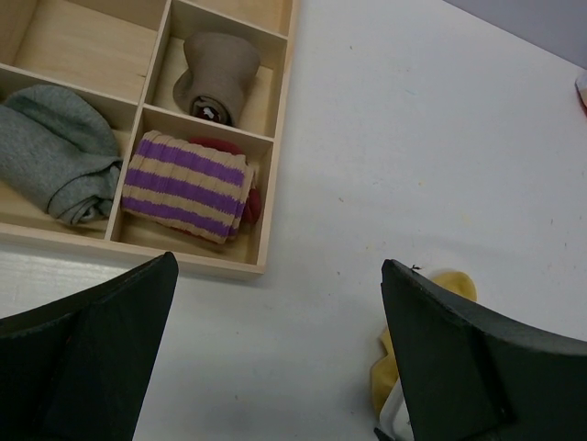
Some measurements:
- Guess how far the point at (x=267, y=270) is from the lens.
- ~325mm
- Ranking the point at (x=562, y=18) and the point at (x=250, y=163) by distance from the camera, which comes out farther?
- The point at (x=562, y=18)
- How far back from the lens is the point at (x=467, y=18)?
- ~514mm
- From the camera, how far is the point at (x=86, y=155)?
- ~270mm
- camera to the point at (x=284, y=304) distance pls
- ~324mm
